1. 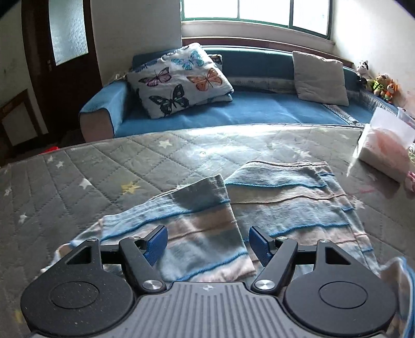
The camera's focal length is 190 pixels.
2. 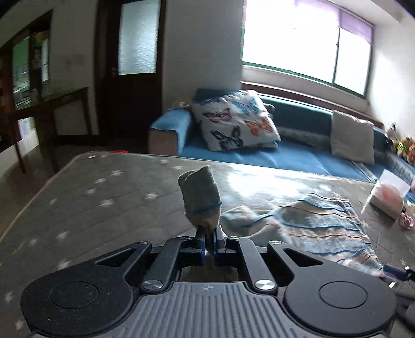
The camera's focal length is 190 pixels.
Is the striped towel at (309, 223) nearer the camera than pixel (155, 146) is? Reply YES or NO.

YES

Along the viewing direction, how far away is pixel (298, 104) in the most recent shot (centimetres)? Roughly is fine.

165

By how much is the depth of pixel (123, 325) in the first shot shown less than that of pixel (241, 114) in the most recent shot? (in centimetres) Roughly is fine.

139

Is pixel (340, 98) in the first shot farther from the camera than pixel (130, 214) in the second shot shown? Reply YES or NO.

YES

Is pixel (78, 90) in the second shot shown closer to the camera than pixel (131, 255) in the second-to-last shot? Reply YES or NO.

NO

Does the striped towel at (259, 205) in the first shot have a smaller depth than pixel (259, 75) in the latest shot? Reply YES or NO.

YES

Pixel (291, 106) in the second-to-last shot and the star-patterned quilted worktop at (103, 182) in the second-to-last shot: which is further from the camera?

pixel (291, 106) in the second-to-last shot

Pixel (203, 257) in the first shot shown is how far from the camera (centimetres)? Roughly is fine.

16

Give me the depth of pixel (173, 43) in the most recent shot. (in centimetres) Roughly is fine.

149

